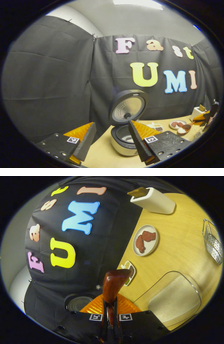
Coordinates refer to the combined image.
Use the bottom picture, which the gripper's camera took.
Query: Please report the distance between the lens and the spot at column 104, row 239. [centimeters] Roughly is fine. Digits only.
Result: 68
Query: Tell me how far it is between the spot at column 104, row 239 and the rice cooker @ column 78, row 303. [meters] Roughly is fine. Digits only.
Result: 0.63
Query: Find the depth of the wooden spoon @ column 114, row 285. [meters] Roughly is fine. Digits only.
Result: 0.09
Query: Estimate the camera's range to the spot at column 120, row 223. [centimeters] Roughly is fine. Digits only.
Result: 63
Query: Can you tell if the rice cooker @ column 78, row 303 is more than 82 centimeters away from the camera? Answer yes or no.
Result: No
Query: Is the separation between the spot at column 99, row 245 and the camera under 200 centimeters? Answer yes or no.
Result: Yes
